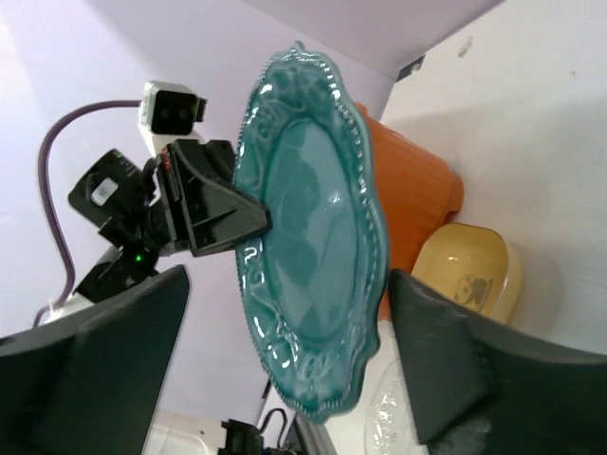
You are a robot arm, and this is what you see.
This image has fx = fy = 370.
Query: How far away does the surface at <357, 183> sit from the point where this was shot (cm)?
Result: 14.5 centimetres
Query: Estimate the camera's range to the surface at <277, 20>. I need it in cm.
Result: 81.8 centimetres
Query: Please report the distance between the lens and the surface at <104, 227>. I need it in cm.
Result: 37.6 centimetres
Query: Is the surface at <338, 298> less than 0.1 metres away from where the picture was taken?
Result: no
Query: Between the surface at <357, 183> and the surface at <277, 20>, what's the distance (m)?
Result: 0.816 metres
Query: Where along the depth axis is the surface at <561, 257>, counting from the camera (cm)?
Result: 31.0 centimetres
